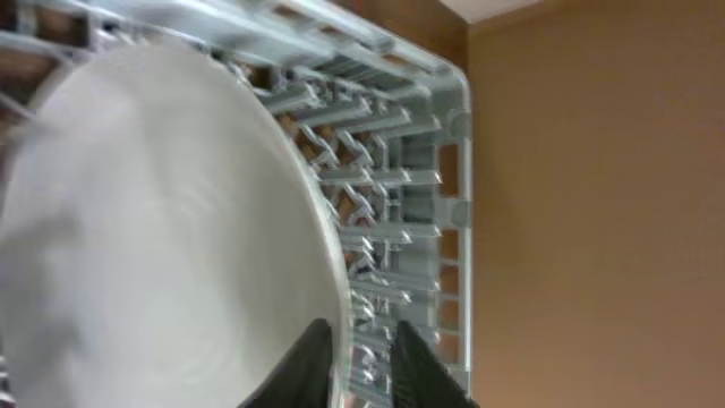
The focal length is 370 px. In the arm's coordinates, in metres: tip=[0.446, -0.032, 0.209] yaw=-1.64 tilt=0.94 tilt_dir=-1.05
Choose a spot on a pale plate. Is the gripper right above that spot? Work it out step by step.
Pale plate: pixel (160, 228)
Going straight down, the gripper lands at: (119, 265)
Gap right in the image ≈ -0.010 m (as if seen from straight overhead; perspective puts the point's pixel right of the landing spot)
Gap up in the image ≈ 0.025 m
Image right, in the arm's axes = (cos(yaw), sin(yaw)) = (cos(-1.64), sin(-1.64)) = (-0.069, -0.998)
Image up, in the arm's axes = (-sin(yaw), cos(yaw)) = (0.998, -0.069)
Move = gap right · image right + gap up · image up = -0.010 · (-0.069, -0.998) + 0.025 · (0.998, -0.069) = (0.026, 0.008) m
New position = tip + move = (0.446, -0.032) + (0.026, 0.008) = (0.472, -0.024) m
Length of the move = √(0.026² + 0.008²) = 0.027 m
Lined up (within 0.02 m)? 0.027 ≥ 0.02, so no
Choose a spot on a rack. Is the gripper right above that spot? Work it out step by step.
Rack: pixel (397, 204)
Going straight down, the gripper lands at: (119, 265)
Gap right in the image ≈ 0.278 m
Gap up in the image ≈ 0.044 m
Image right, in the arm's axes = (cos(yaw), sin(yaw)) = (cos(-1.64), sin(-1.64)) = (-0.069, -0.998)
Image up, in the arm's axes = (-sin(yaw), cos(yaw)) = (0.998, -0.069)
Move = gap right · image right + gap up · image up = 0.278 · (-0.069, -0.998) + 0.044 · (0.998, -0.069) = (0.025, -0.280) m
New position = tip + move = (0.446, -0.032) + (0.025, -0.280) = (0.471, -0.312) m
Length of the move = √(0.025² + (-0.280)²) = 0.281 m
Lined up (within 0.02 m)? 0.281 ≥ 0.02, so no
